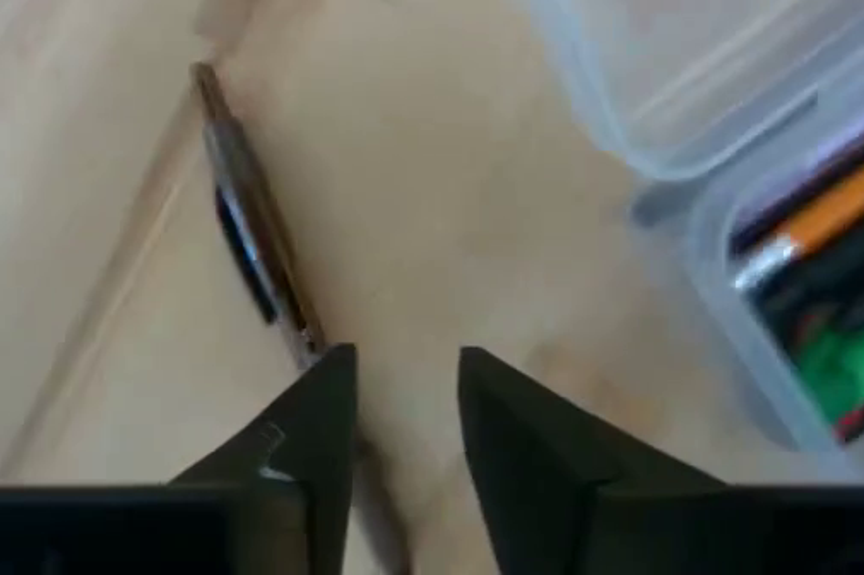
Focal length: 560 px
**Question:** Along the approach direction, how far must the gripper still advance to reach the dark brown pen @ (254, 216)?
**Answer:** 3.4 centimetres

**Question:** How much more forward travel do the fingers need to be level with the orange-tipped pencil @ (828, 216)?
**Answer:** 3.3 centimetres

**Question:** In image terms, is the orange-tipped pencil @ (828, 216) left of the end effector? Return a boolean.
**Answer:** false

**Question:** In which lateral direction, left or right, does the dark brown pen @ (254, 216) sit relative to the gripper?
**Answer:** left

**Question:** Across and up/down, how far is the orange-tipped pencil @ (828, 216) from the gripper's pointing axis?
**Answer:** 10.3 centimetres to the right, 2.3 centimetres up

